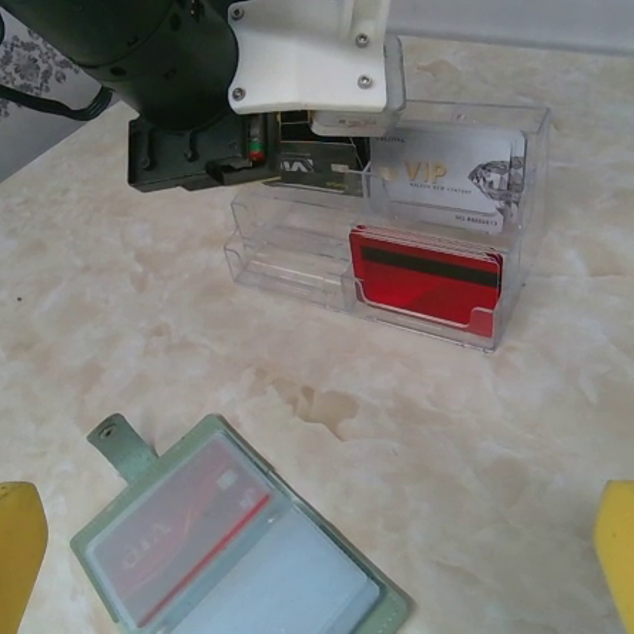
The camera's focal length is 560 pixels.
Cropping in from just one edge, from which edge, top or bottom, would the reddish credit card seen at (413,278) survive longer than the white VIP card seen at (449,177)?
A. bottom
B. top
Answer: B
From the camera's view, to sweep the white VIP card seen at (449,177) away from the gripper, do you sweep to the left?
A. yes
B. no
Answer: B
For the longest reach from an image edge to the white VIP card seen at (449,177), should the arm enter from the right or left edge?
A. right
B. left
Answer: B
Would you need to add to the reddish credit card seen at (413,278)'s x-coordinate to reach the centre's x?
A. no
B. yes
Answer: A
If the robot kept only the right half of the image, would the reddish credit card seen at (413,278) still be visible?
A. yes
B. no
Answer: A
